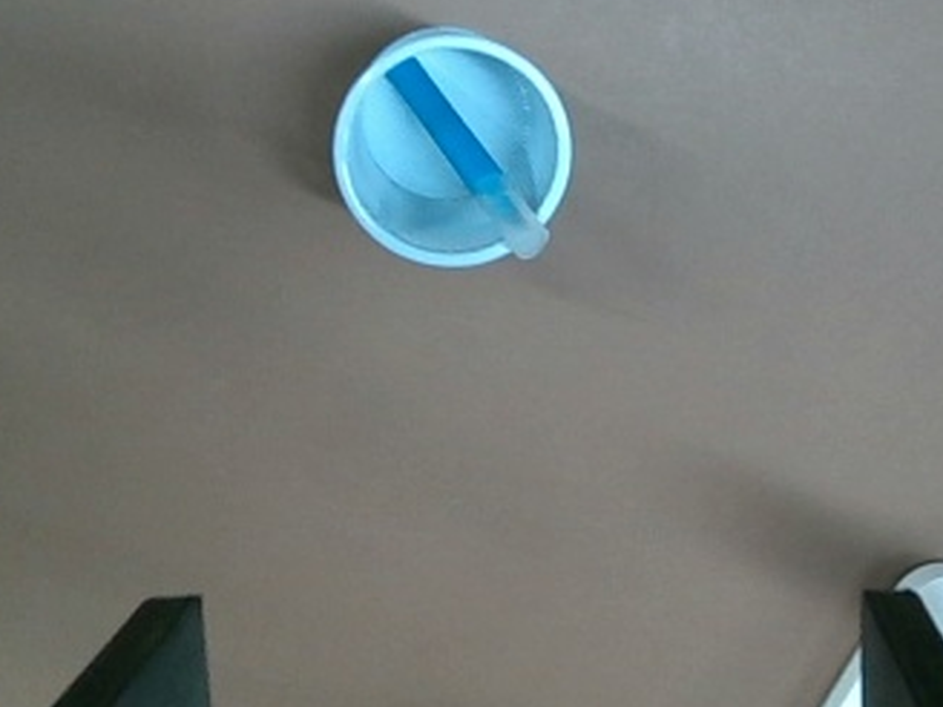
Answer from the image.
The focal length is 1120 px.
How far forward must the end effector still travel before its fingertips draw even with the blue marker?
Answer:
32.3 cm
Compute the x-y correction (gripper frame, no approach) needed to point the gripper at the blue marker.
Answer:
6.1 cm left, then 7.3 cm up
